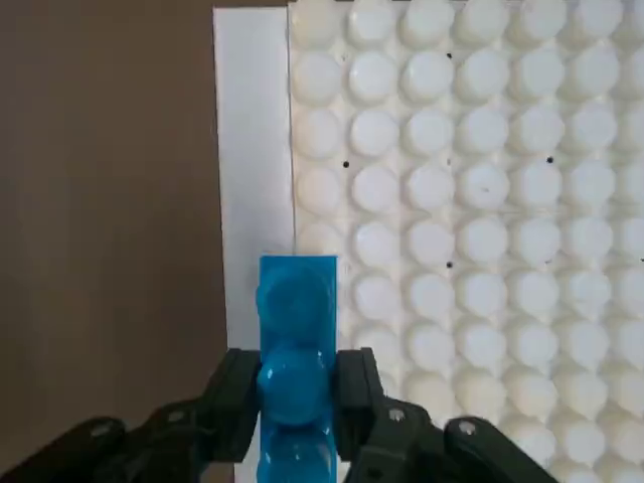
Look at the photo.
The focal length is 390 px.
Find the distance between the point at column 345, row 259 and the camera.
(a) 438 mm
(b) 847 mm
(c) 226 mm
(c) 226 mm
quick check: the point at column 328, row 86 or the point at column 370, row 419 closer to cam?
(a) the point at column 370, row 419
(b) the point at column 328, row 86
(a) the point at column 370, row 419
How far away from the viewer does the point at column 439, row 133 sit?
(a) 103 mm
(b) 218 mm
(b) 218 mm
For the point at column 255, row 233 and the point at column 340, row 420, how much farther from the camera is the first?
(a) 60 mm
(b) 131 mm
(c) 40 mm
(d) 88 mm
(b) 131 mm
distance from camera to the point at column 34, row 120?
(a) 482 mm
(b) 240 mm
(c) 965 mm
(b) 240 mm
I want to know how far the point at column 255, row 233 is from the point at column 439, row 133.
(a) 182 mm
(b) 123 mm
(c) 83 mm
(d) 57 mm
(b) 123 mm
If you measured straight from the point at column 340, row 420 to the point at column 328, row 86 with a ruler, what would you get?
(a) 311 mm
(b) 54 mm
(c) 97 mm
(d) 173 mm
(d) 173 mm
